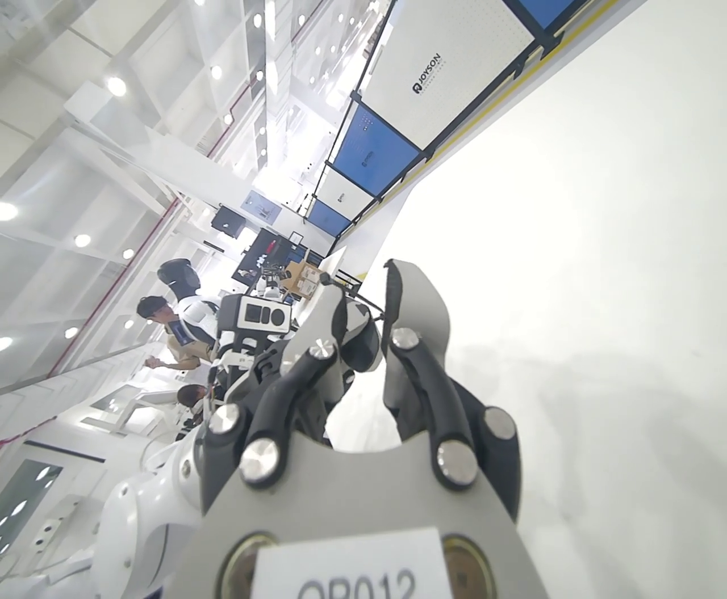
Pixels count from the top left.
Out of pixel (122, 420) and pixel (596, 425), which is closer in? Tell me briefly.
I'd say pixel (596, 425).
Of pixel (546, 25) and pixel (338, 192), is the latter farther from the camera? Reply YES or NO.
YES.
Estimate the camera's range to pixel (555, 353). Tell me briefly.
Pixel (555, 353) sits about 0.17 m away.
